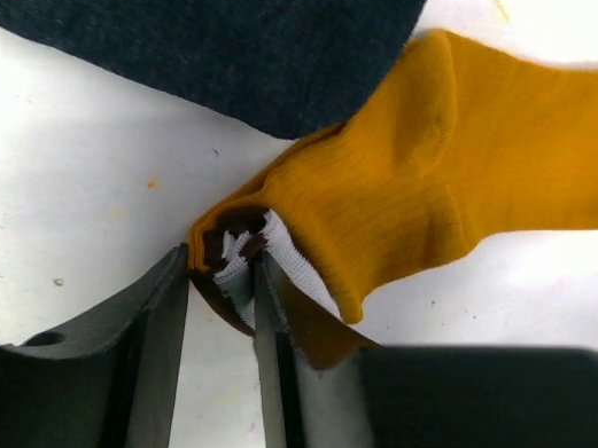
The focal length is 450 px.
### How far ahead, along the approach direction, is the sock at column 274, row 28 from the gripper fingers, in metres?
Still 0.038 metres.

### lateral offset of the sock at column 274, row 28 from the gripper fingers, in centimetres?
Roughly 1.6 centimetres right.

